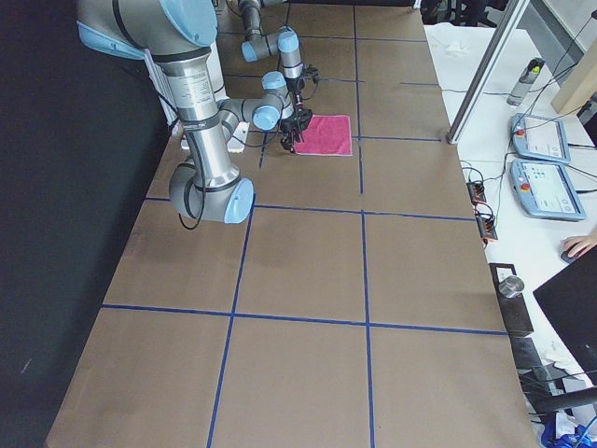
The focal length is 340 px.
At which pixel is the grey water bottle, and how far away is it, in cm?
(531, 72), 162.6 cm
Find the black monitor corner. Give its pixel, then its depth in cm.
(569, 299), 88.0 cm
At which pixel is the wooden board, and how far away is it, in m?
(579, 84), 1.595 m
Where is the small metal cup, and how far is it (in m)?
(510, 287), 1.077 m
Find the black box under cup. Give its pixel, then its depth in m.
(516, 317), 1.052 m
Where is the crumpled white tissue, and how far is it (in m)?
(456, 47), 2.038 m
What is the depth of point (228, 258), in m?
1.129
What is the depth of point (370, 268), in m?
1.110
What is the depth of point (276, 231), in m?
1.191
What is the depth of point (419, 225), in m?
1.205
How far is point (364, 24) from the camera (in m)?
2.011
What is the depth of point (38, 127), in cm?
82.8
